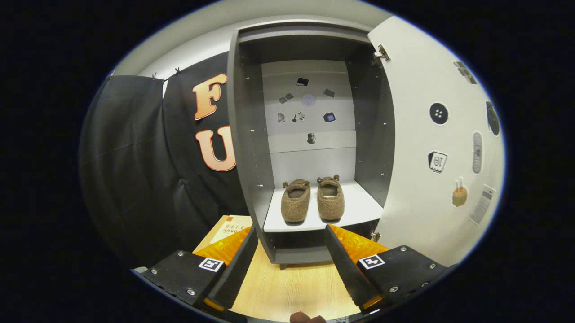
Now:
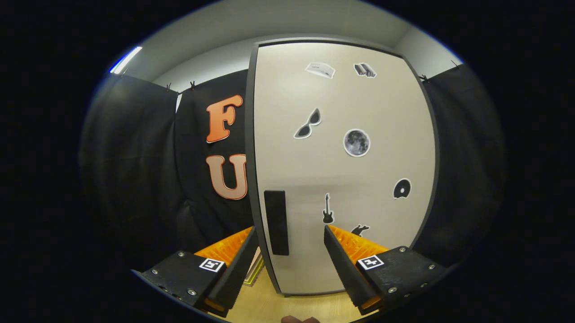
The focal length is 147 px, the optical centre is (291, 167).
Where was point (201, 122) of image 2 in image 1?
[188, 102]
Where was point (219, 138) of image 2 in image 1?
[206, 114]
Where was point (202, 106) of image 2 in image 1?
[188, 88]
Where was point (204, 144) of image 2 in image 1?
[192, 122]
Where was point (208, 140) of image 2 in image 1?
[196, 117]
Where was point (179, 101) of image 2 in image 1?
[165, 87]
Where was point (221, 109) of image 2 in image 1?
[207, 88]
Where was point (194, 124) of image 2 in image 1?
[182, 105]
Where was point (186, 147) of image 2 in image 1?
[175, 127]
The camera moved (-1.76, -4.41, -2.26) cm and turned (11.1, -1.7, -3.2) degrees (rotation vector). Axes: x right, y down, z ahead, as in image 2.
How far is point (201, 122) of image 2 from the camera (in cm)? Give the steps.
Match in image 1: (188, 102)
Lens distortion: too large to triangulate
Depth by eye: about 77.3 cm
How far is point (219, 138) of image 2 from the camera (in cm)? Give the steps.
Match in image 1: (206, 114)
Lens distortion: too large to triangulate
Depth by eye: about 76.2 cm
